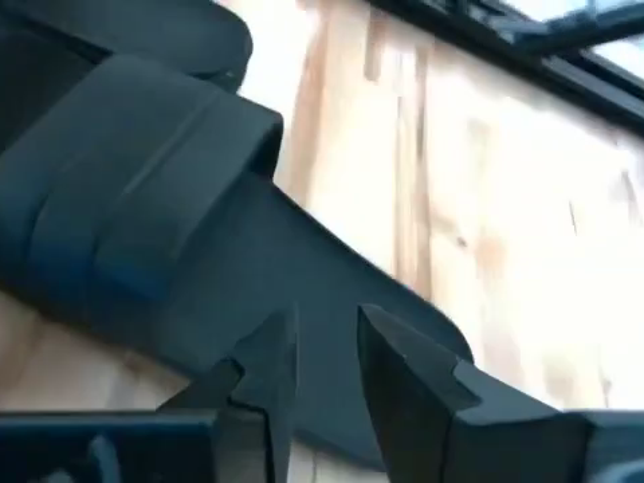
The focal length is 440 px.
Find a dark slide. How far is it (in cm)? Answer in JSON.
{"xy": [101, 195], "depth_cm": 13.5}
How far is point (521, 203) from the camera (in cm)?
30.2
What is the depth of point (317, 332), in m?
0.187
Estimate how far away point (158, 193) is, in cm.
13.8
